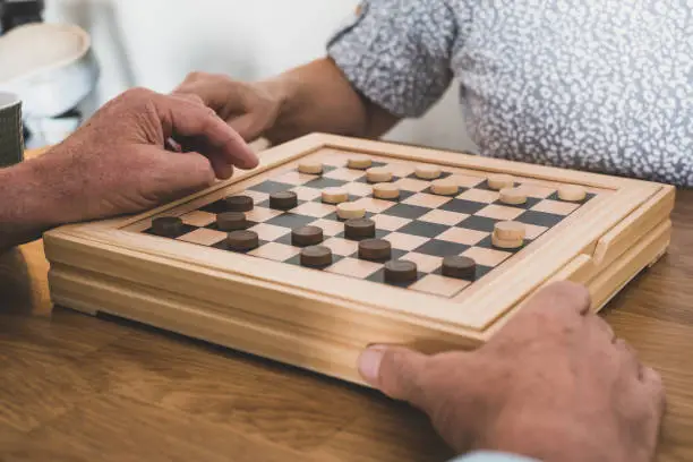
The wooden checkers board at (370, 279) sits 900 millimeters from the camera.
